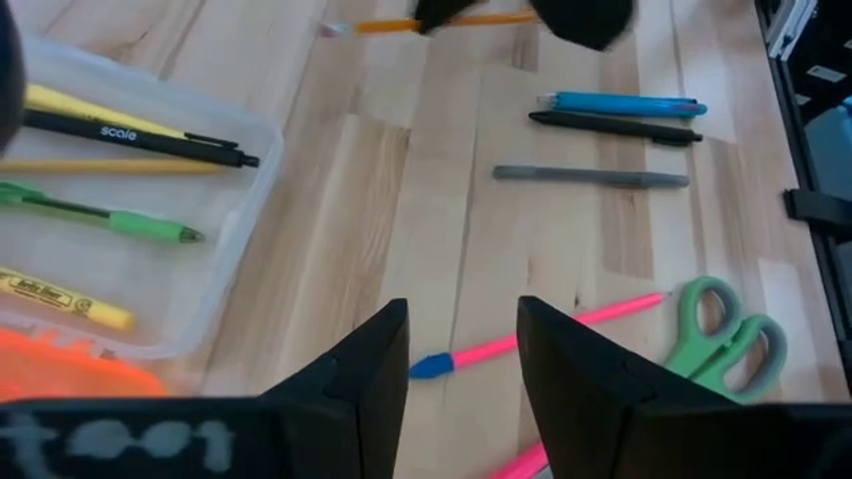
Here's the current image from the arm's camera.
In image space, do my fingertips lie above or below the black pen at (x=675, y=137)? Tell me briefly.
The fingertips appear below the black pen at (x=675, y=137) in the frame.
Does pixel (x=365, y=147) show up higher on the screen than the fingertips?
Yep.
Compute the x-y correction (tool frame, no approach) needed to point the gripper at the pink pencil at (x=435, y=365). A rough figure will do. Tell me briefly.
About 7 millimetres left and 83 millimetres down.
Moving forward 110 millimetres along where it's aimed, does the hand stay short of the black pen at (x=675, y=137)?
yep
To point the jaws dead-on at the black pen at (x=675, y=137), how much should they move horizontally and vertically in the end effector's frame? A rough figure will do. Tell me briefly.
180 millimetres right and 19 millimetres up should do it.
